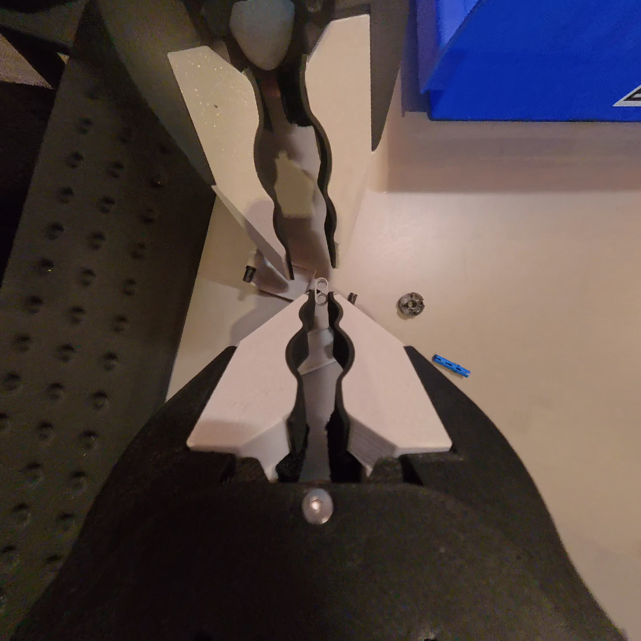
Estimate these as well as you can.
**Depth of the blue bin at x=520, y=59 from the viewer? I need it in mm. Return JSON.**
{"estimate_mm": 141}

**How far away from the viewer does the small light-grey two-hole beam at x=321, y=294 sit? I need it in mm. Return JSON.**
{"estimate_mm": 149}

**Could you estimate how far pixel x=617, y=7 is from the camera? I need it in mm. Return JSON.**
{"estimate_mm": 117}

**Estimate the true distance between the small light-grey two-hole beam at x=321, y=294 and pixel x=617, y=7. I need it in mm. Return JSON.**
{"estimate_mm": 179}

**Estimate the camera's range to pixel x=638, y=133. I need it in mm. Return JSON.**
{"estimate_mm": 194}

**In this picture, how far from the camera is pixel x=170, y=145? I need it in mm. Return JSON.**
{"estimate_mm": 161}

